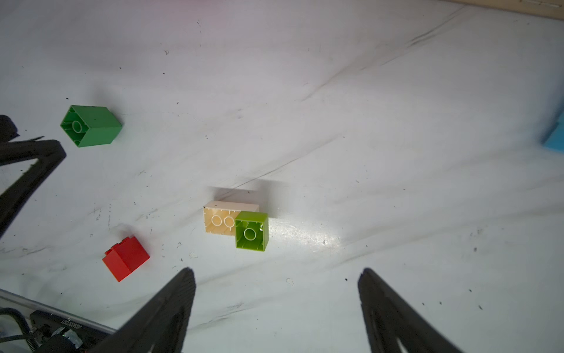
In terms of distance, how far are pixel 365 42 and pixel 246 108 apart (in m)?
0.130

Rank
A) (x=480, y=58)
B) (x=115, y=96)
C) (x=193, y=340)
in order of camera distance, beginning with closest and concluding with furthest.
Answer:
(x=480, y=58)
(x=115, y=96)
(x=193, y=340)

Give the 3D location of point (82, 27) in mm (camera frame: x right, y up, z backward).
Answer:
(-237, 163, -241)

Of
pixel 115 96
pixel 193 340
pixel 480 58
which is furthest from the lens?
pixel 193 340

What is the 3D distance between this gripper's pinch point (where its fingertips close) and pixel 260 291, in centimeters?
19.9

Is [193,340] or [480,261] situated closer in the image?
[480,261]

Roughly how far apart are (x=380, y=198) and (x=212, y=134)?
0.199 metres

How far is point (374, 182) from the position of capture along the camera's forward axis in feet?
0.675

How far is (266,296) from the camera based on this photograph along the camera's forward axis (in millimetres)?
264

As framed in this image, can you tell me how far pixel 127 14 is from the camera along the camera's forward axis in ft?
0.740

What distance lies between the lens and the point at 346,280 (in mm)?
235

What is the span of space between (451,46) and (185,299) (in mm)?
259

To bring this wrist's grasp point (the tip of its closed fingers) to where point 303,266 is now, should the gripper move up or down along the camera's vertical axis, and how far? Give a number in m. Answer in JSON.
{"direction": "down", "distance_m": 0.060}

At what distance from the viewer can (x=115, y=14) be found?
22.9cm

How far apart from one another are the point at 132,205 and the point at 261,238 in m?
0.206

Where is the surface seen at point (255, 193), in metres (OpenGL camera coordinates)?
(-0.024, -0.026, -0.237)

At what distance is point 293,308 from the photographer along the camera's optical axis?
0.849 feet

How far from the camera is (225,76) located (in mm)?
216

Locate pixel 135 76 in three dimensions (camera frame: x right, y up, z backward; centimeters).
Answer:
(-17.1, 10.6, -24.0)

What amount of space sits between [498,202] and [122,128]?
426 mm

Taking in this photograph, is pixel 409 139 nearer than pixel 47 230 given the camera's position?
Yes

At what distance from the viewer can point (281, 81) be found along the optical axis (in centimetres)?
20.5

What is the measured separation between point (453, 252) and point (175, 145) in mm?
331

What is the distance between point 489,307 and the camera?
206 millimetres

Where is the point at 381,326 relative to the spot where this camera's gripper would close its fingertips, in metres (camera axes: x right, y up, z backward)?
(0.042, -0.009, 0.015)

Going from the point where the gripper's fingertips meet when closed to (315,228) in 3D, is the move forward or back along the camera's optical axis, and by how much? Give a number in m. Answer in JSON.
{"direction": "forward", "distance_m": 0.135}
